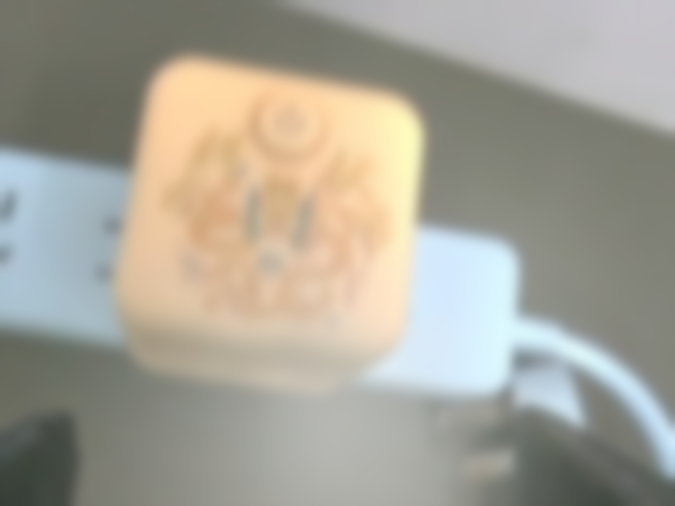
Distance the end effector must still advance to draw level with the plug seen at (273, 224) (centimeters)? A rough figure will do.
Approx. 3 cm.
